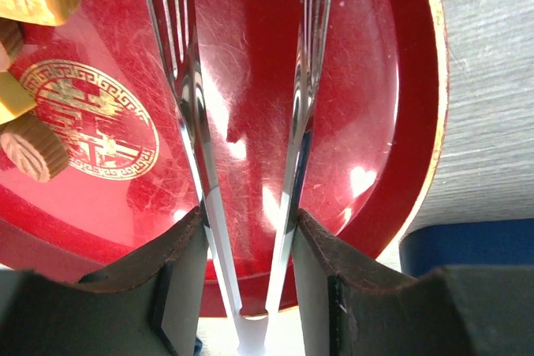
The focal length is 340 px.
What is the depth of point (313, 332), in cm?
9.1
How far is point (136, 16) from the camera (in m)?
0.126
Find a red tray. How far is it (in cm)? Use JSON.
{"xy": [61, 226], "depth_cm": 23.8}
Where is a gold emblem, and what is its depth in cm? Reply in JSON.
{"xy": [88, 109], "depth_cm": 15.8}
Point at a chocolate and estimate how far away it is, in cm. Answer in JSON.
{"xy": [35, 150], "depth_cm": 16.4}
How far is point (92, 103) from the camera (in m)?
0.155
